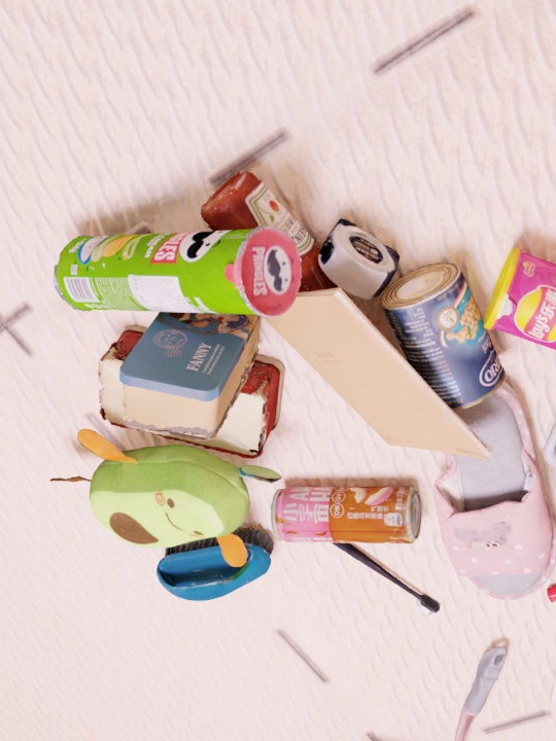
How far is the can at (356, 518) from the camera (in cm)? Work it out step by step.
Edge pixels: (271, 514), (421, 514)
True size ≈ 15.4 cm
Apparent size = 421 - 271 = 150 px
Focal length ≈ 940 px
Depth = focal length * true size / apparent size = 940 * 15.4 / 150 = 96.5 cm
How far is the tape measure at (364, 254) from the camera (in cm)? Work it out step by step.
Edge pixels: (325, 239), (390, 282)
True size ≈ 6.6 cm
Apparent size = sqrt((390 - 325)^2 + (282 - 239)^2) = 78 px
Depth = focal length * true size / apparent size = 940 * 6.6 / 78 = 79.5 cm
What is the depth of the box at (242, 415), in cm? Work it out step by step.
Edge pixels: (98, 370), (279, 413)
True size ≈ 17.9 cm
Apparent size = sqrt((279 - 98)^2 + (413 - 370)^2) = 186 px
Depth = focal length * true size / apparent size = 940 * 17.9 / 186 = 90.5 cm
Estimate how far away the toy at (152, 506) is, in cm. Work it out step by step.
Edge pixels: (51, 479), (244, 521)
True size ≈ 19.8 cm
Apparent size = sqrt((244 - 51)^2 + (521 - 479)^2) = 198 px
Depth = focal length * true size / apparent size = 940 * 19.8 / 198 = 94.0 cm
